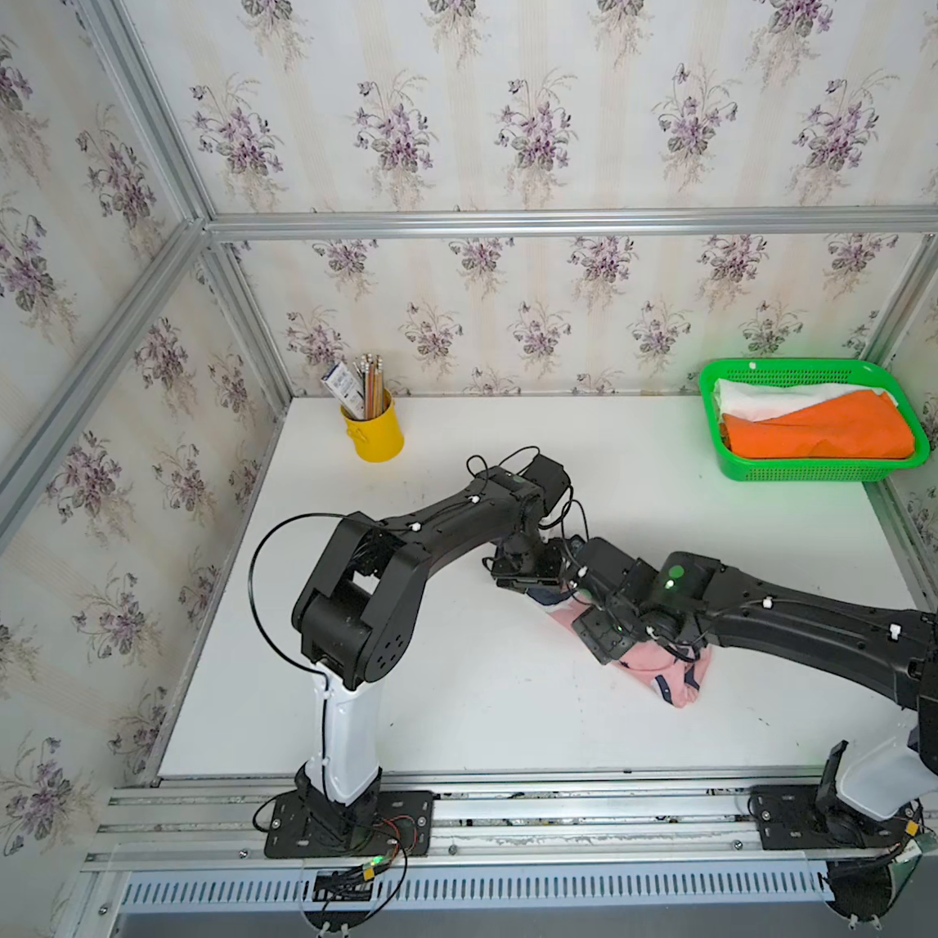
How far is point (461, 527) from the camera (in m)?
0.60
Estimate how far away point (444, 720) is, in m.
0.93
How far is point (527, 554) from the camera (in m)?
0.80
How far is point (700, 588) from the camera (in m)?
0.56
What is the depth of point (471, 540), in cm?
62.9
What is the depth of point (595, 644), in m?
0.74
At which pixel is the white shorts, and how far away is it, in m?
(755, 404), 1.124 m
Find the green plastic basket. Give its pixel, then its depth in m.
(744, 469), 1.038 m
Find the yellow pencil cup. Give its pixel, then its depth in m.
(379, 439), 1.062 m
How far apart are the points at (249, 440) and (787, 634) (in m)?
1.01
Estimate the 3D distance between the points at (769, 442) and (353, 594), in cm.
76.7
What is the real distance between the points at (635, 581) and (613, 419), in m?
0.62
